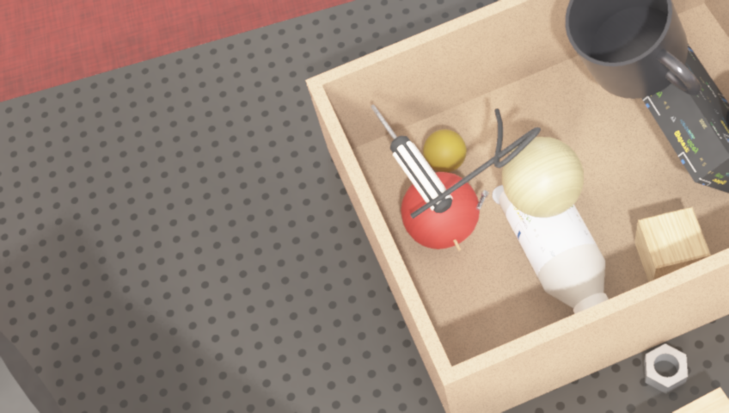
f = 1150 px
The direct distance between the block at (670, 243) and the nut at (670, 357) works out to 94 mm.
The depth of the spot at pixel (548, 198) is 921 mm.
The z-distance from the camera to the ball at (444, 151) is 1035 mm.
